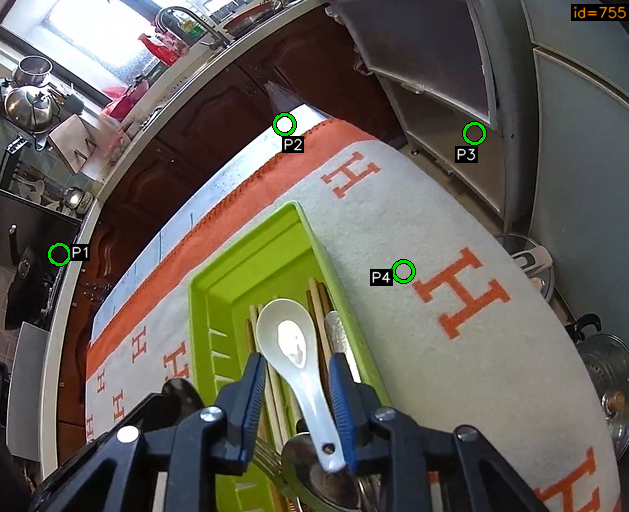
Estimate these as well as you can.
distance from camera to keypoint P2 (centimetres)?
The estimated depth of keypoint P2 from the camera is 39.2 centimeters.
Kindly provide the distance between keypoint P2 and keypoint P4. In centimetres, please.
The segment joining keypoint P2 and keypoint P4 has a length of 31.7 centimeters.
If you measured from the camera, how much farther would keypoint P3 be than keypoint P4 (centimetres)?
The camera's distance to keypoint P3 is greater than its distance to keypoint P4 by 38.9 centimeters.
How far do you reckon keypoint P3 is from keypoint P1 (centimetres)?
A straight line from keypoint P3 to keypoint P1 would be 144.6 centimeters long.
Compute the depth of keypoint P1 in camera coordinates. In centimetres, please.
Relative to the camera, keypoint P1 sits at a depth of 76.0 centimeters.
